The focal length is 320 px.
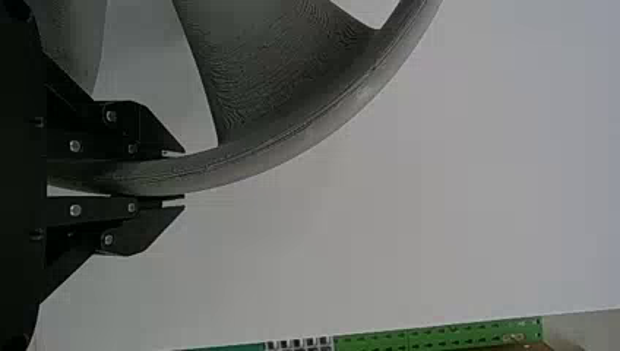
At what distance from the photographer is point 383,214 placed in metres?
0.26

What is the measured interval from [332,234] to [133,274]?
17.5cm

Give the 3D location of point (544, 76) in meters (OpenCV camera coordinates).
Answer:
(0.187, -0.082, 0.251)

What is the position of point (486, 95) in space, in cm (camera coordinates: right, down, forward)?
(14.1, -6.7, 25.3)

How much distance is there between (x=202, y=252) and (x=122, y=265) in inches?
2.84

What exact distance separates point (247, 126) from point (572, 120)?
0.27 m

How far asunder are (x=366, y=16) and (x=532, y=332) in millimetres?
1399

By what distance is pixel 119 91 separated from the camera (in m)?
0.26

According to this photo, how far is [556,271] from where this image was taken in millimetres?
261

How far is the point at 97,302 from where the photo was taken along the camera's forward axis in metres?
0.27

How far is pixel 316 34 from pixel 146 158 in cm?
9.0

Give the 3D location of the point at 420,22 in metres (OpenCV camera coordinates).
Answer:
(0.041, -0.059, 0.119)

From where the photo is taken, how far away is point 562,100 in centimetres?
25.1

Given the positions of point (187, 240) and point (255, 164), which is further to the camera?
point (187, 240)

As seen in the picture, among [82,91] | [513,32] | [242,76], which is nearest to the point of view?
[82,91]

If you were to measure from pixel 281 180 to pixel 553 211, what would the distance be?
0.741 ft

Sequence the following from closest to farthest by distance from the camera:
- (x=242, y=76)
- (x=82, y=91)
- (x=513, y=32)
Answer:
1. (x=82, y=91)
2. (x=242, y=76)
3. (x=513, y=32)

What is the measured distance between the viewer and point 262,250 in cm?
26.6

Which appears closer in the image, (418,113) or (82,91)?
(82,91)

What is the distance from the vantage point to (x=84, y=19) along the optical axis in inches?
5.83

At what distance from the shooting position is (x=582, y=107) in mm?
251

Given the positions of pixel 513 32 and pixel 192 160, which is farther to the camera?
pixel 513 32

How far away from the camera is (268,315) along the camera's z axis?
0.27 meters
